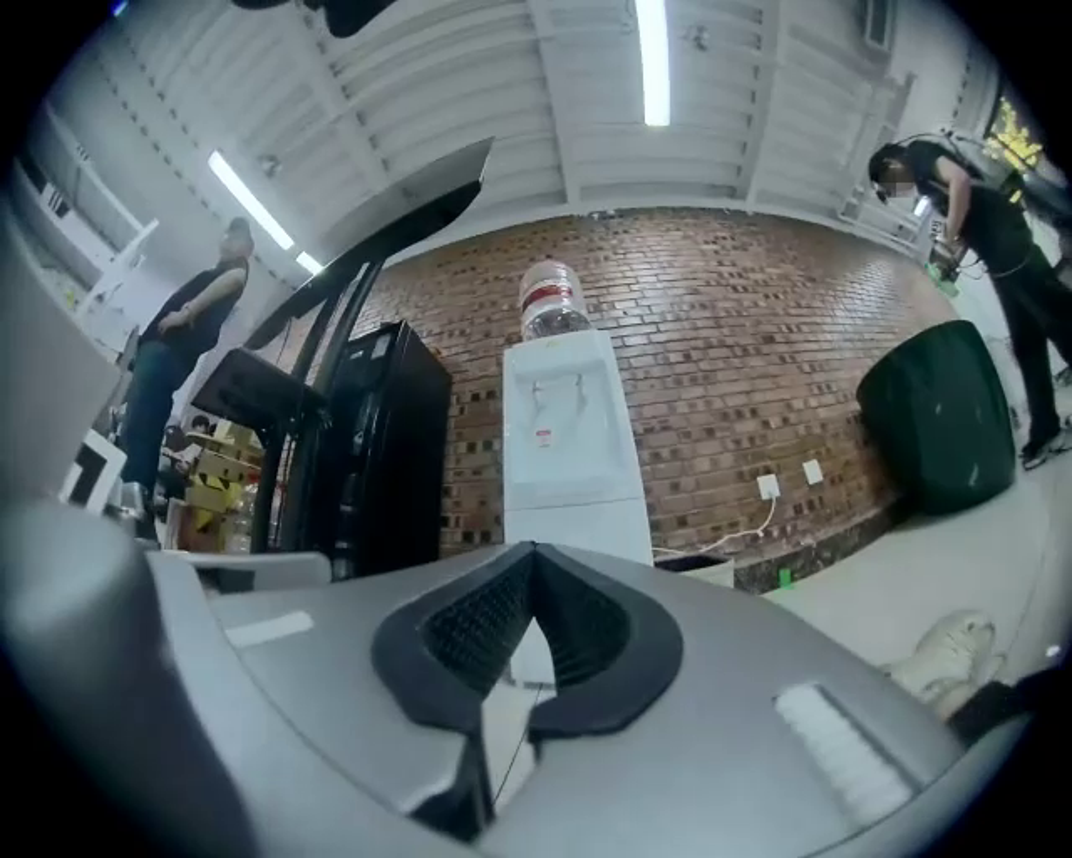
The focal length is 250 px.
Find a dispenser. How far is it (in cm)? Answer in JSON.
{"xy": [570, 441], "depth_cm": 57.7}
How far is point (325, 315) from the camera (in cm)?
69.7
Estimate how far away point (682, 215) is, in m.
1.426
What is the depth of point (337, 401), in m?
0.719
